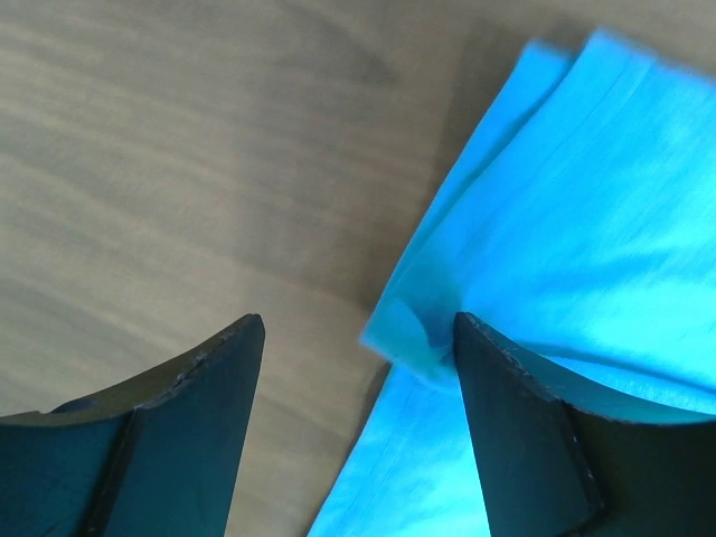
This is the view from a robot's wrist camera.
(1) What depth does the camera see the turquoise t-shirt at <559, 224> at?
Solution: approximately 14 cm
(2) From the camera's point of view, is the surface at <606, 363> or the surface at <527, 384> farther away?
Solution: the surface at <606, 363>
(3) Is the surface at <669, 326> nearer to the point the photo was taken from than the surface at <118, 402>? Return a boolean.
Solution: false
(4) Tell me whether the surface at <686, 110> is closer to the camera than the surface at <170, 382>. Return a boolean.
Solution: false
(5) What depth would a depth sensor at the camera report for the surface at <690, 189>?
Solution: approximately 13 cm
(6) How far apart are the turquoise t-shirt at <559, 224> and the surface at <527, 384> in real space, point to point?
Solution: approximately 7 cm
(7) Please compute the straight-line distance between the surface at <118, 402> and the surface at <686, 110>.
Solution: approximately 16 cm
